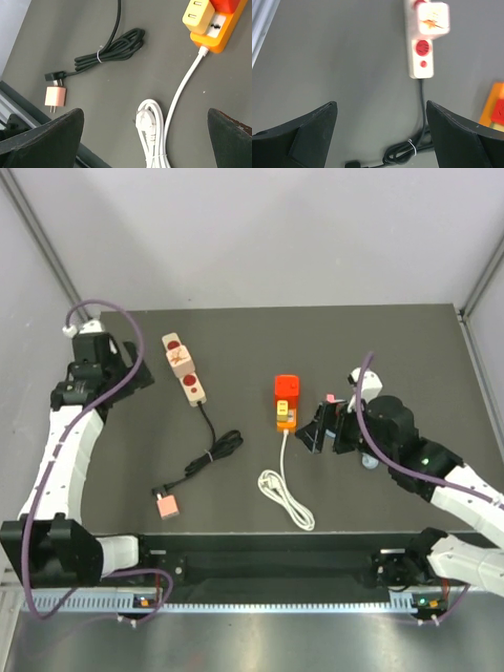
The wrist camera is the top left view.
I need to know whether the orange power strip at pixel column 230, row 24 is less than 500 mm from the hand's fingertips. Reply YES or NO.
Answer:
YES
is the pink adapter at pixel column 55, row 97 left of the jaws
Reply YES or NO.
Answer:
YES
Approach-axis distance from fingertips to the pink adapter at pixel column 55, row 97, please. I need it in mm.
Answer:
190
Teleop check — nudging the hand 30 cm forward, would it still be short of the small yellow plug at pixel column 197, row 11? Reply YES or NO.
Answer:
NO
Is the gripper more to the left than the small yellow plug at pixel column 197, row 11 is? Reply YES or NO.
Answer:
YES
